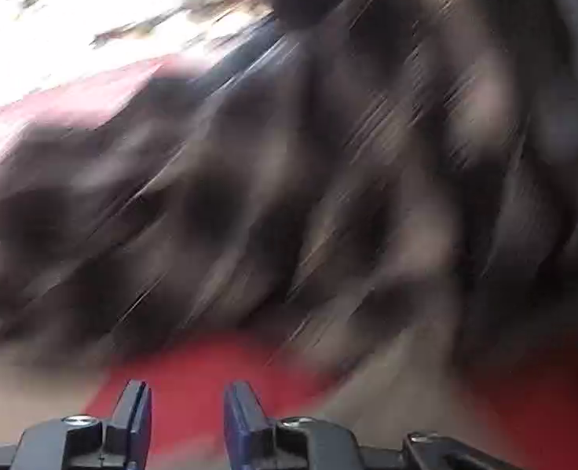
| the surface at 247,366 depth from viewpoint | 24 centimeters |
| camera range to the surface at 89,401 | 25 centimeters |
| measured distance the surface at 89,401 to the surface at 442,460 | 20 centimeters |
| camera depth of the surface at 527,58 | 18 centimeters |
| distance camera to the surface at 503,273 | 18 centimeters |
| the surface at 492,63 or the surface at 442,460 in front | The surface at 442,460 |
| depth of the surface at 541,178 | 18 centimeters |
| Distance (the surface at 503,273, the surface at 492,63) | 7 centimeters |
